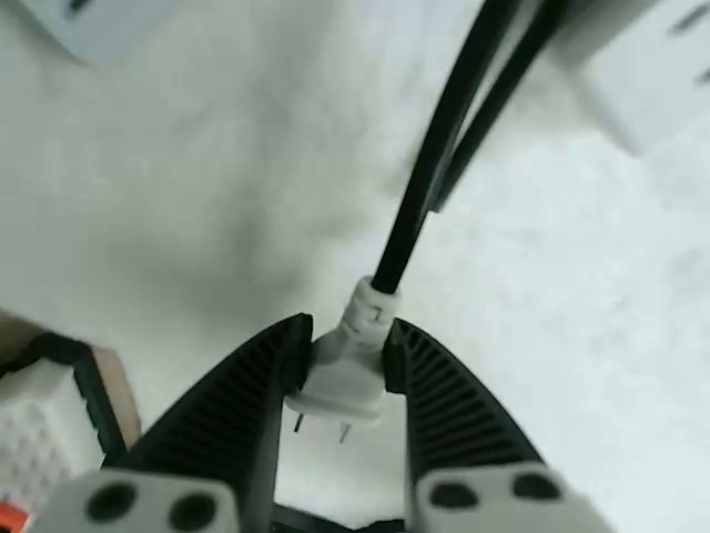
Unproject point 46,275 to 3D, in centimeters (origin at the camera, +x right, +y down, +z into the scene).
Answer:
(-8.9, 0.3, 14.0)

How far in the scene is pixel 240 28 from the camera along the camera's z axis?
0.345 feet

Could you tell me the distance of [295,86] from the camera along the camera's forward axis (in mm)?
113

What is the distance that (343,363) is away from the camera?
12.2 centimetres

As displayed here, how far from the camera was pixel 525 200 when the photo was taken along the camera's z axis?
0.13 meters

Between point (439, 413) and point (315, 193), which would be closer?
point (439, 413)

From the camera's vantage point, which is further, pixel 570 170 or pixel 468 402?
pixel 570 170

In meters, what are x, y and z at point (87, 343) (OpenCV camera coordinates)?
(-0.085, 0.024, 0.154)

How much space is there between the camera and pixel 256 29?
0.346 ft

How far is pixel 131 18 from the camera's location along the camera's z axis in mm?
103

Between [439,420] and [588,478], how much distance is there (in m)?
0.14

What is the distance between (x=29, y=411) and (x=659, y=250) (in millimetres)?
188

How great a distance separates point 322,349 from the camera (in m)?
0.12

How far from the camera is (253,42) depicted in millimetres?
107

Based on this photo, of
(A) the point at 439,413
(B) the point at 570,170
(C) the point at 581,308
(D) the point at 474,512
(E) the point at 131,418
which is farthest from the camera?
(E) the point at 131,418

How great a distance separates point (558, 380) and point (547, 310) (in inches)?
1.26

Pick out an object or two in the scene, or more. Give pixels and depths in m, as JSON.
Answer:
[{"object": "two-prong plug", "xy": [338, 383], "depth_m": 0.124}, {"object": "outlet socket", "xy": [655, 57], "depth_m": 0.091}]

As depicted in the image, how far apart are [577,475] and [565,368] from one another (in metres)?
0.06
